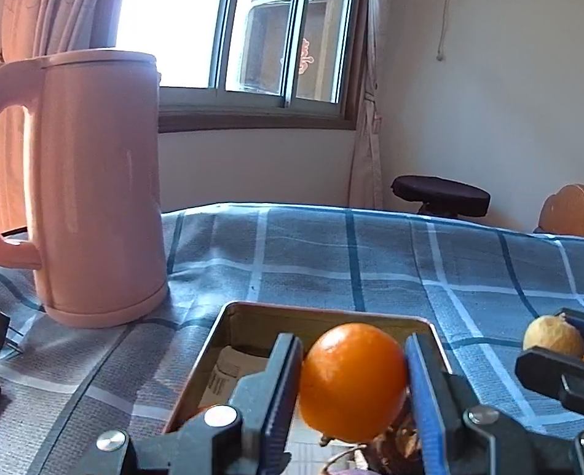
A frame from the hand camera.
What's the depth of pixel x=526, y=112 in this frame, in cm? 202.4 centimeters
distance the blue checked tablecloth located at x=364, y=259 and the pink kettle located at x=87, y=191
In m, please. 0.289 meters
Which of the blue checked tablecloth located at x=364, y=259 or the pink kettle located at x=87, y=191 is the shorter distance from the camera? the pink kettle
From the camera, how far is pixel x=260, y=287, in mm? 373 millimeters
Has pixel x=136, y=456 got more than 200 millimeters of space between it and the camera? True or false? false
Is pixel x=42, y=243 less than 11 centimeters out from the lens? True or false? false
